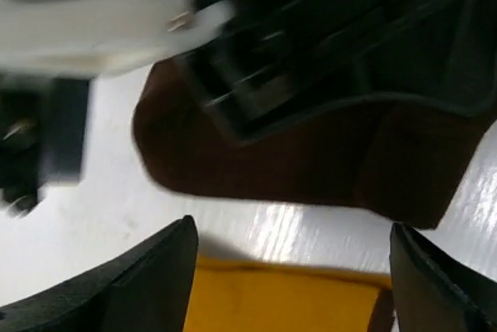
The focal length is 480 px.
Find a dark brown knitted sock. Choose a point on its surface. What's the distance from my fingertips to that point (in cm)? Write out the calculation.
Where the fingertips would meet: pixel (292, 232), depth ≈ 14.9 cm
Dark brown knitted sock: pixel (393, 160), depth ≈ 20.3 cm
Forward = object depth - fingertip depth = 20.3 - 14.9 = 5.4 cm
Right of the fingertips ≈ 4.1 cm
Down from the fingertips ≈ -2.4 cm
Total distance = √(forward² + right² + down²) = √(5.4² + 4.1² + (-2.4)²) = 7.2 cm
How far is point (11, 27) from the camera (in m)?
0.11
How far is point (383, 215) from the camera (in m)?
0.21
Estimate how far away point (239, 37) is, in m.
0.10
